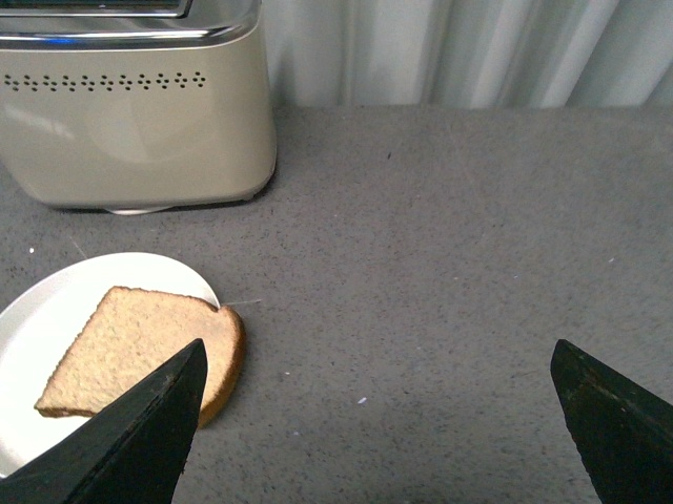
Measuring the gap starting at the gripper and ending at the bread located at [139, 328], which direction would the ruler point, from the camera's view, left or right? left
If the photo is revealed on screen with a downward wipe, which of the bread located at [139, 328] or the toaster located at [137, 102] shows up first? the toaster
